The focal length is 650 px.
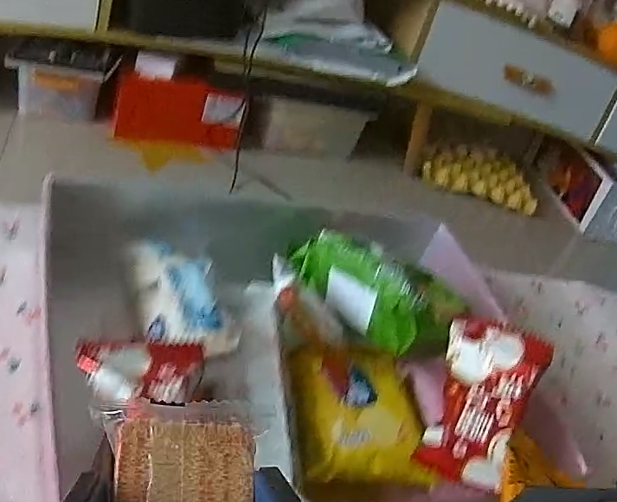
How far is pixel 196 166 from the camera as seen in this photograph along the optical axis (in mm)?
1078

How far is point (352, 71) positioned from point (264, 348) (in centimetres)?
85.9

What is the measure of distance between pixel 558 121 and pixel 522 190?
0.622 ft

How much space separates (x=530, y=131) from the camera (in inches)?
62.42

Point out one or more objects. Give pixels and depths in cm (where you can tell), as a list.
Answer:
- clear-wrapped brown wafer pack (185,492)
- pink box (61,372): 23.3 cm
- red box (176,107): 107.5 cm

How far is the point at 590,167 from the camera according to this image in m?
1.416

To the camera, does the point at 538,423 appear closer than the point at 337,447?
No

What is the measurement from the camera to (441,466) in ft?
0.852

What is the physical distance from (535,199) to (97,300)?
1.243m

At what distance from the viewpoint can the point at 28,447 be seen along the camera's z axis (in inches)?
9.41

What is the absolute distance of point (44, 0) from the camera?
0.903 metres

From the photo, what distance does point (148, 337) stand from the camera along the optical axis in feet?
0.884

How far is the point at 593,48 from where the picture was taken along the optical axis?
120.2 cm

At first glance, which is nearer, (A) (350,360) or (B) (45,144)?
(A) (350,360)

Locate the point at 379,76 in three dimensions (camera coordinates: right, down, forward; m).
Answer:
(0.129, -0.299, 1.081)

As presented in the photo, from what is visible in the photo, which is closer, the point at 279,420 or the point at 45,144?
the point at 279,420

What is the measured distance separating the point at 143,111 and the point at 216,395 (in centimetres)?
89.0

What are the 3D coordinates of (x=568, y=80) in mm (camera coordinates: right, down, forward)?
(534, -349, 1198)
